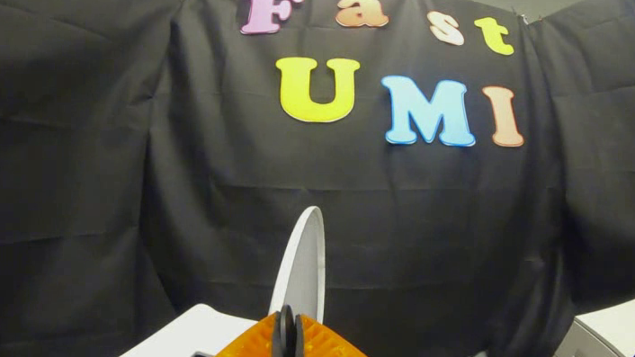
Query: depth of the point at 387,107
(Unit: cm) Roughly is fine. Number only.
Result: 108
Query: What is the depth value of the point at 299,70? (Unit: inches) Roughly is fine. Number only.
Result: 43
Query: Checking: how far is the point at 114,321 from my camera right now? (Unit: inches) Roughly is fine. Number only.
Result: 27
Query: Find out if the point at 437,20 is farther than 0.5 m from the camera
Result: yep
